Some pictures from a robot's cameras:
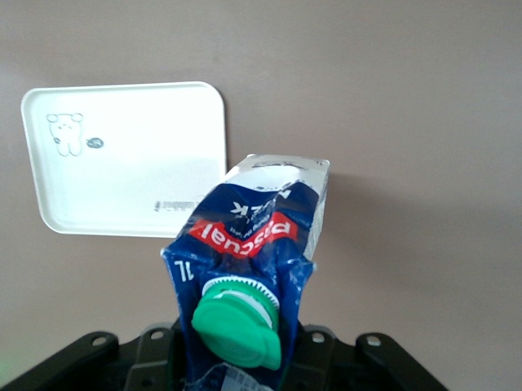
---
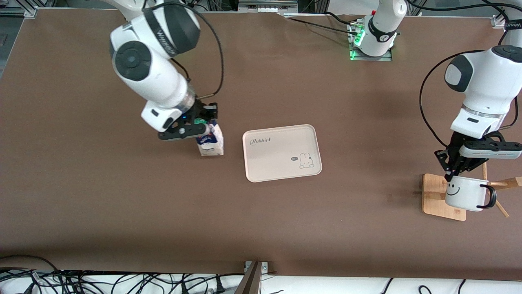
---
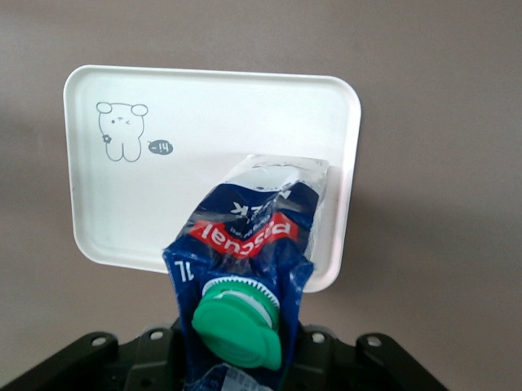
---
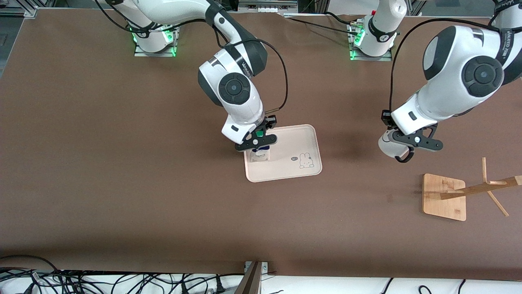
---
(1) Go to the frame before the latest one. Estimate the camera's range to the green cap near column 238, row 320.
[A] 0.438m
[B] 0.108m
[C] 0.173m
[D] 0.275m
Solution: B
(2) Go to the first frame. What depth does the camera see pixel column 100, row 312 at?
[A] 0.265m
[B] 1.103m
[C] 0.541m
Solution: C
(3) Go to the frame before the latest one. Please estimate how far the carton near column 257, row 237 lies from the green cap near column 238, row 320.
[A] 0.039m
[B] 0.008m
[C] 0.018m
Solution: A
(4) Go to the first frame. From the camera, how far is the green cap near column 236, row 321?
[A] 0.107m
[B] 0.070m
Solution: A
